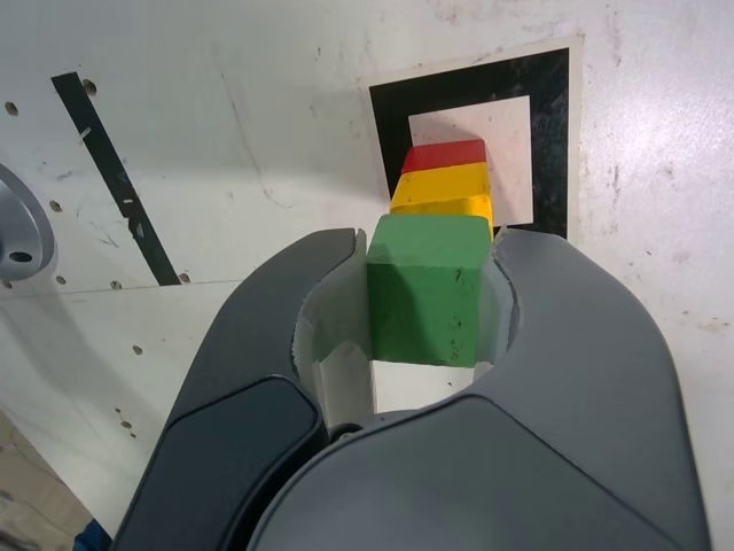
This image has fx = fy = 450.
In this image, the spot at x=249, y=70 is behind the yellow cube near x=440, y=189 by roughly two inches.
From the yellow cube near x=440, y=189 to the spot at x=397, y=28 it is four inches.
The estimated distance from the spot at x=249, y=70 to the red cube near x=443, y=156 is five inches.
Measured in 3D, the distance from the spot at x=438, y=60 to the spot at x=309, y=179 is four inches.
